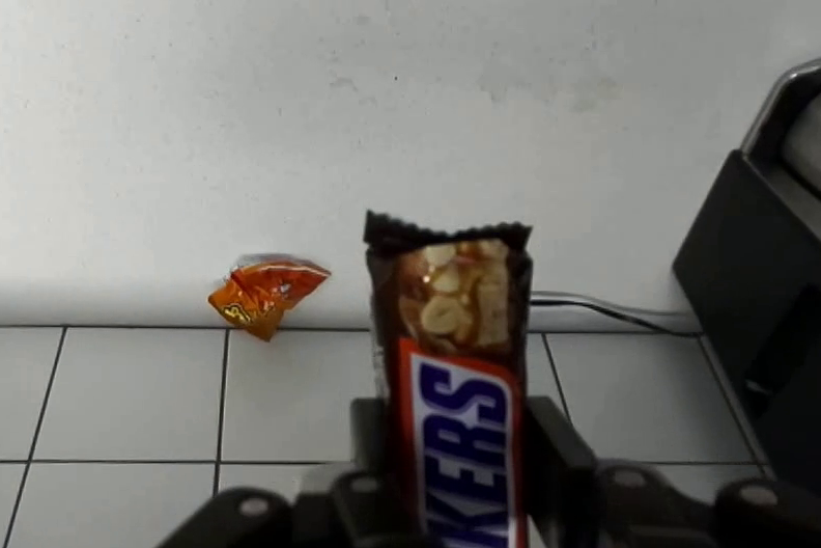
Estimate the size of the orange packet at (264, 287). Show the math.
Real size: about 10.9 cm
Edges: (231, 323), (294, 257)
Size in the image = sqrt((294 - 231)^2 + (323 - 257)^2) = 91 px
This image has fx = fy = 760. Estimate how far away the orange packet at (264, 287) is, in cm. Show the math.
Depth = focal length * real size / size in the image = 760 * 10.9 / 91 = 91.0 cm
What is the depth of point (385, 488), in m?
0.13
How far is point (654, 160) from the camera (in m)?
0.79
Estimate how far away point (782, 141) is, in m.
0.75
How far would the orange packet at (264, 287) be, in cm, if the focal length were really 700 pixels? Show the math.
Depth = focal length * real size / size in the image = 700 * 10.9 / 91 = 83.8 cm
